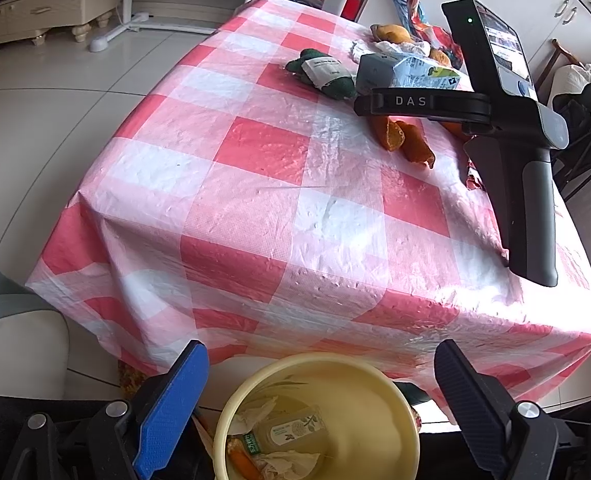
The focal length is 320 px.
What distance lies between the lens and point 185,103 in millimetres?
221

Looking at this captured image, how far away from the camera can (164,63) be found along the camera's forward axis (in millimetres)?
1043

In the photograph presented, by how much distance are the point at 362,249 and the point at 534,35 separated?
1.683 meters

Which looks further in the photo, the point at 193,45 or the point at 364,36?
the point at 193,45

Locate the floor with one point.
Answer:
(39, 95)

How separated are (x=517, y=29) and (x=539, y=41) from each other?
145 millimetres

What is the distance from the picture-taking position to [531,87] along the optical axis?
19.3cm

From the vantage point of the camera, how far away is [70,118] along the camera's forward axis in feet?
2.557

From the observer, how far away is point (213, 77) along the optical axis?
0.827ft

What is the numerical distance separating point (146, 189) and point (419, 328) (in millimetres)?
202

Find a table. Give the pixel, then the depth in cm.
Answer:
[270,171], 20.5 cm

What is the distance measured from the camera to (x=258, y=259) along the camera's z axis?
172 mm

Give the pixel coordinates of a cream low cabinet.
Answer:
[14,12]

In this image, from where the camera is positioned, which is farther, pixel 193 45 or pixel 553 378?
pixel 193 45

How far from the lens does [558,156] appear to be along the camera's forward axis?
100.8cm

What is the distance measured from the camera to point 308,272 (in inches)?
6.90

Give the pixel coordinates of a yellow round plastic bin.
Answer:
(363, 438)

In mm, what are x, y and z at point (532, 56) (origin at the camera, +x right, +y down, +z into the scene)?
(1155, -956, 1046)

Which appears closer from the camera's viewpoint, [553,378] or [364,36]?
[553,378]

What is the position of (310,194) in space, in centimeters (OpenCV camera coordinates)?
(0.9, -3.0, 20.3)

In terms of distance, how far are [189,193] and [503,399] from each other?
181 mm
